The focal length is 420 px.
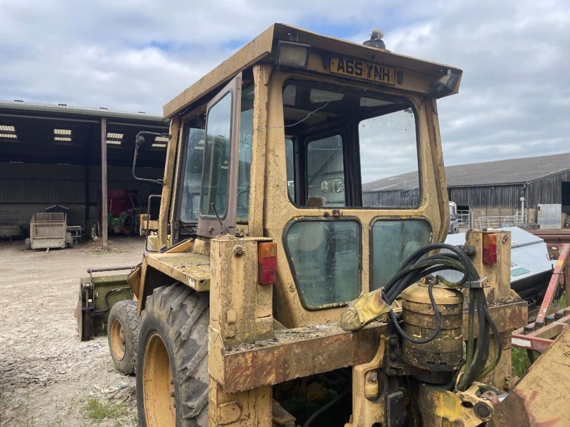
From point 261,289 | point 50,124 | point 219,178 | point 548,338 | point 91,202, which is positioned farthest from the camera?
point 91,202

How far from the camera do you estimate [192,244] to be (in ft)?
10.9

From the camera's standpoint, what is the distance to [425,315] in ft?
6.68

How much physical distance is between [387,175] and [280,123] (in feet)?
3.92

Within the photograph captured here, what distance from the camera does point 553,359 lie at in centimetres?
148

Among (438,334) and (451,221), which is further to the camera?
(451,221)

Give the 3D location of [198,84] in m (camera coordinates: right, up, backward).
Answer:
(-0.62, 0.92, -3.03)

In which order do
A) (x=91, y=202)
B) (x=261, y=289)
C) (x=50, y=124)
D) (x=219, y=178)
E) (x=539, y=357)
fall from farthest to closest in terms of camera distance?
(x=91, y=202), (x=50, y=124), (x=219, y=178), (x=261, y=289), (x=539, y=357)

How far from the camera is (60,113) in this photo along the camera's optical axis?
52.0ft

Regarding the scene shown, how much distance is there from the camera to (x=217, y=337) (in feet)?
6.12

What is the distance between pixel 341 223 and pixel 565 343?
130cm

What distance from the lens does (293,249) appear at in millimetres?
2354

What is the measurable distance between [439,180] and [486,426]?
164 centimetres

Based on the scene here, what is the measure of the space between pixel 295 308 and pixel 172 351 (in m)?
0.71

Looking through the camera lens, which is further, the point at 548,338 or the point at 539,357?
the point at 548,338

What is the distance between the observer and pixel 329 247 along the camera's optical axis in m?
2.50

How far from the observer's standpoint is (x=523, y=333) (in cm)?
395

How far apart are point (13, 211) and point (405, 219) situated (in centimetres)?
2663

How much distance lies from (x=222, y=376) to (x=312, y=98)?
185 cm

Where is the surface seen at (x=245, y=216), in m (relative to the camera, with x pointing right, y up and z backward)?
(-0.23, -0.02, -2.41)

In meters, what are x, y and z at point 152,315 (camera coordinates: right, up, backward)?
(-0.83, -0.64, -2.64)

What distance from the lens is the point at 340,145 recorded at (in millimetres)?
3416

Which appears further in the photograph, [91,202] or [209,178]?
[91,202]
